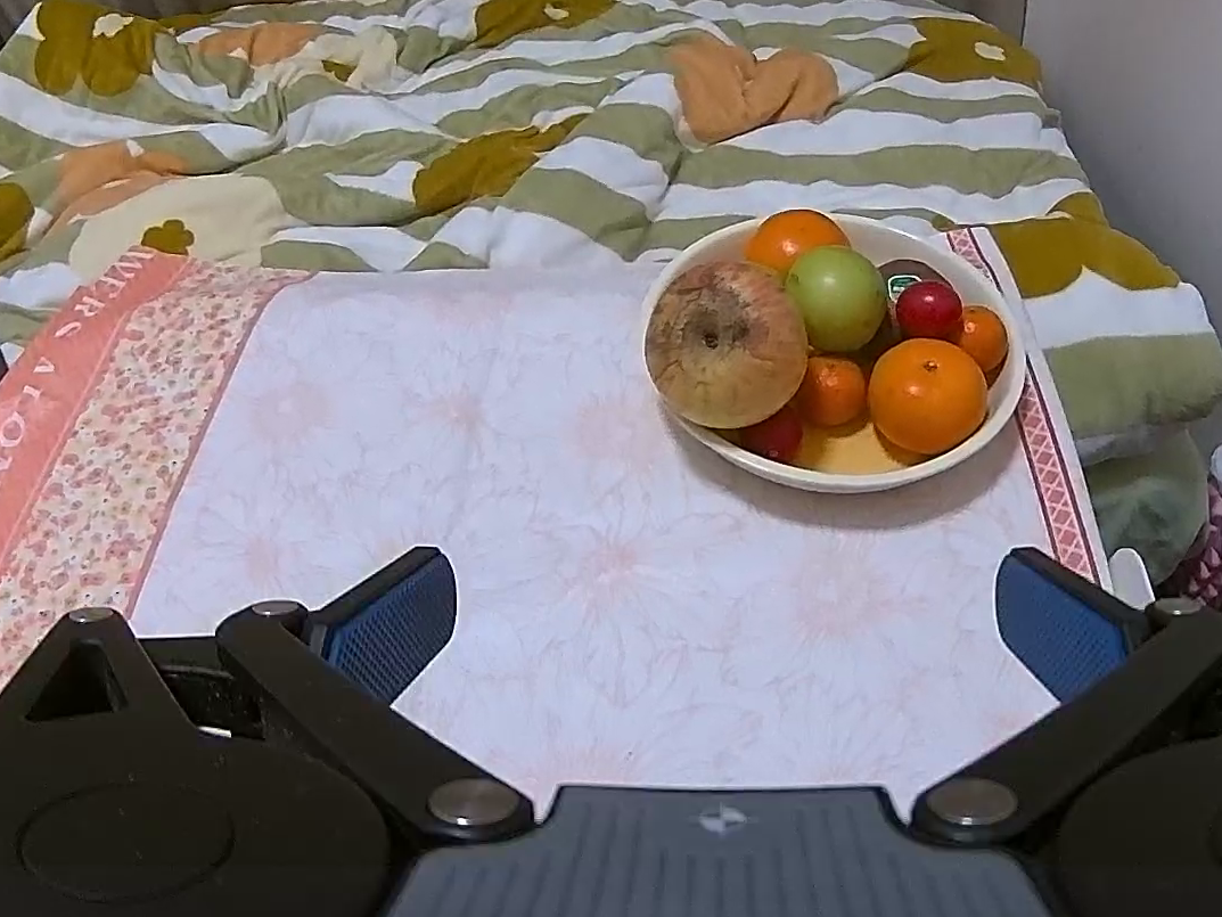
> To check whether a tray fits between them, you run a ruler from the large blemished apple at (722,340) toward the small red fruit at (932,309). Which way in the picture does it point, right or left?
Right.
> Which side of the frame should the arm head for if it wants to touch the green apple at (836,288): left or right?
Right.
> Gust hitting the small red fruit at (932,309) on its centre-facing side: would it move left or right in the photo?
Right.
